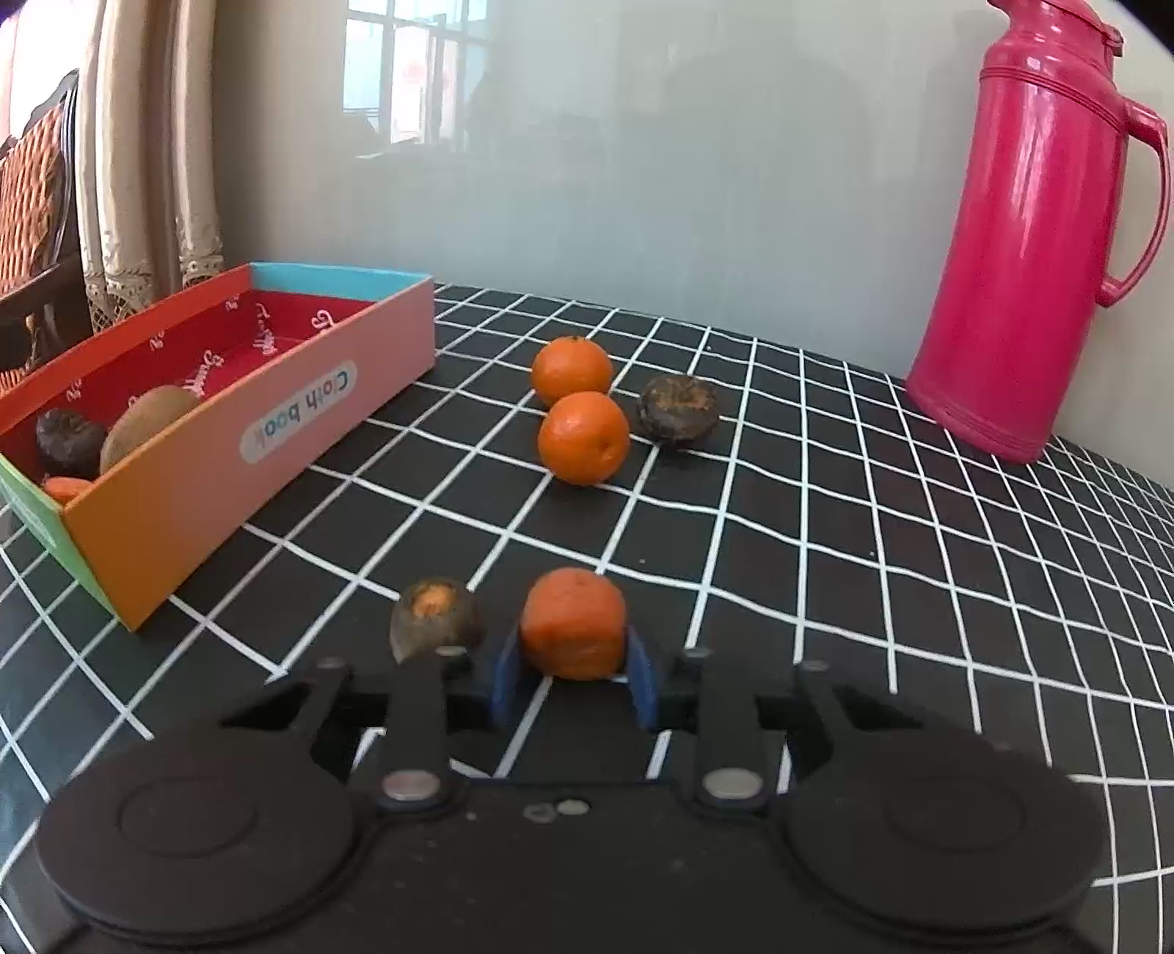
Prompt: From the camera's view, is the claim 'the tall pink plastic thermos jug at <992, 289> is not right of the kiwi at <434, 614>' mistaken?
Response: Yes

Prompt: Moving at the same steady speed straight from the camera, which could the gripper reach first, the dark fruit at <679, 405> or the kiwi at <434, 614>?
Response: The kiwi

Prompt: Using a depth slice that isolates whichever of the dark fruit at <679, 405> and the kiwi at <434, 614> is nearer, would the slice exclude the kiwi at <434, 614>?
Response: No

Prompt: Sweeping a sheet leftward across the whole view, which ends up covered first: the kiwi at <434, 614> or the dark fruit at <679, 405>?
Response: The dark fruit

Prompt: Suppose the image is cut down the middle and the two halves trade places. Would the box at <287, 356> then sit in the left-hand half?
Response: No

